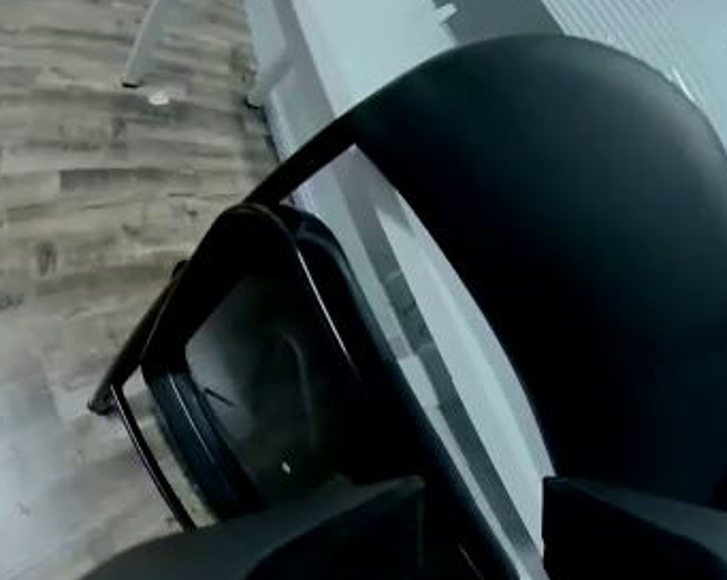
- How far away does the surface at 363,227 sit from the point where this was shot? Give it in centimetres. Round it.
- 27cm.
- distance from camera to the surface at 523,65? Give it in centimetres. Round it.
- 15cm.
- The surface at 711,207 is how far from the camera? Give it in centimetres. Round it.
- 10cm.
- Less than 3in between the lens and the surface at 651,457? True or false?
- False.
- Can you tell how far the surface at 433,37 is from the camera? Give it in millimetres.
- 587mm.
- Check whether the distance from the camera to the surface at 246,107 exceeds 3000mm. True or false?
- False.
